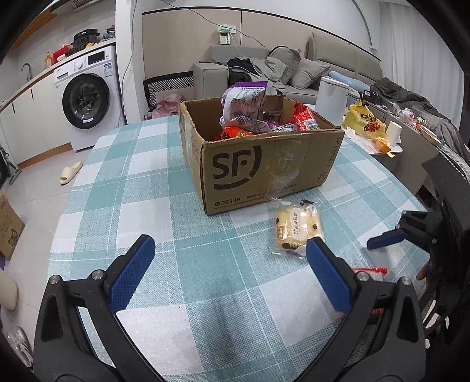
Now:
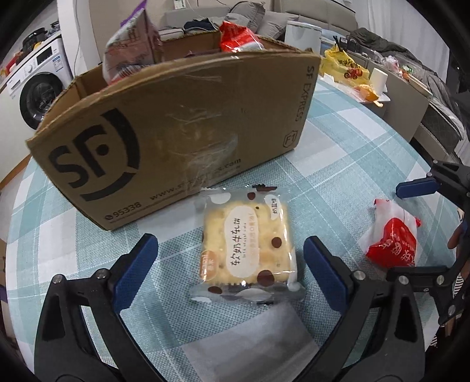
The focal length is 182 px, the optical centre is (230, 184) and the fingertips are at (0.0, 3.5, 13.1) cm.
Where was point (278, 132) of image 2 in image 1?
[316, 172]
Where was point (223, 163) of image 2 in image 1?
[287, 184]
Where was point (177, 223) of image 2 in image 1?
[256, 216]
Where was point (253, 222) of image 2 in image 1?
[303, 216]
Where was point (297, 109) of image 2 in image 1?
[328, 160]
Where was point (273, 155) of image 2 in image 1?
[310, 186]
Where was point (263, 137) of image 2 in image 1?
[309, 174]
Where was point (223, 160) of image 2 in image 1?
[288, 183]
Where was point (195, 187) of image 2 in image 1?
[270, 196]
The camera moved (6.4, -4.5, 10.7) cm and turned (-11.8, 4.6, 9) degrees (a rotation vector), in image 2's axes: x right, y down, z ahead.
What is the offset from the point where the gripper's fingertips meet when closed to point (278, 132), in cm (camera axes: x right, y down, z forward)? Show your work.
Match in image 1: (316, 172)
Lens distortion: too large to triangulate
Estimated depth ≈ 15.3 cm
Right of the camera ≈ 4.3 cm
Down from the camera ≈ -4.6 cm
Offset = (right, down, depth) − fingertips = (4.3, -4.6, 15.3) − (0.0, 3.5, 13.1) = (4.3, -8.1, 2.2) cm
Between the fingers? no
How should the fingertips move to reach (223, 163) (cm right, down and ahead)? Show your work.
Match in image 1: (287, 184)
Lens distortion: too large to triangulate
Estimated depth ≈ 14.7 cm
Right of the camera = (x − centre x) × depth / focal length = (223 − 230) × 14.7 / 182 = -0.6 cm
Down from the camera = (y − centre y) × depth / focal length = (163 − 184) × 14.7 / 182 = -1.7 cm
Offset = (right, down, depth) − fingertips = (-0.6, -1.7, 14.7) − (0.0, 3.5, 13.1) = (-0.6, -5.2, 1.6) cm
Between the fingers? no
